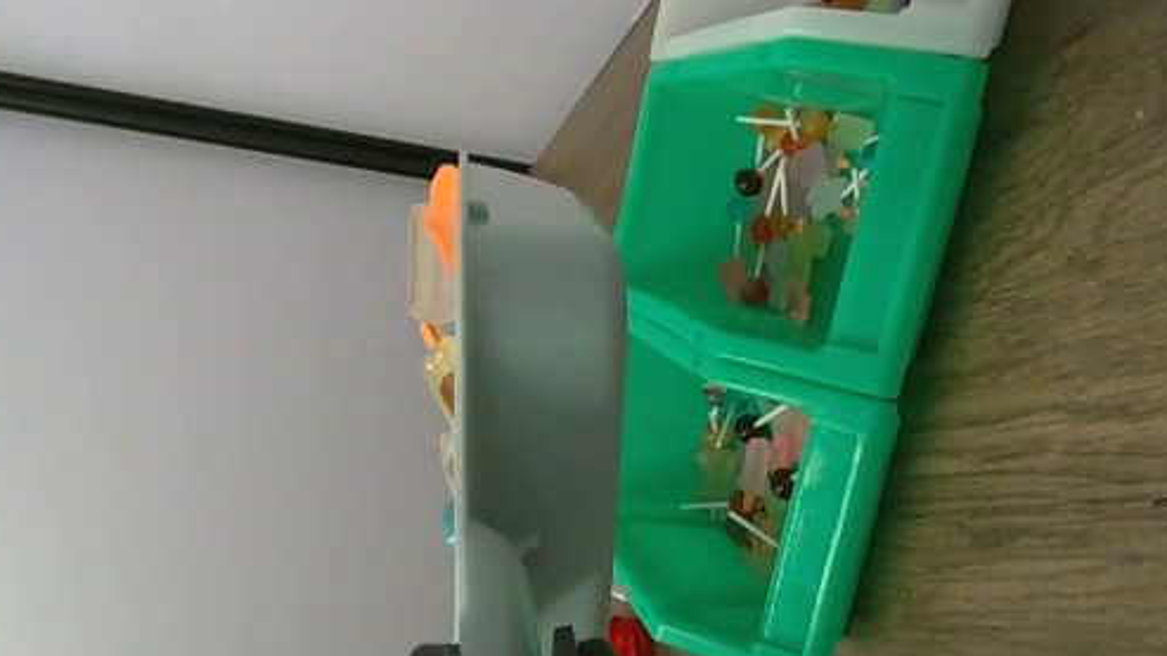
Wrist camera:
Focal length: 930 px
### Would the green plastic tray at (869, 287) make it through a 0.15 metres-wide passage?
yes

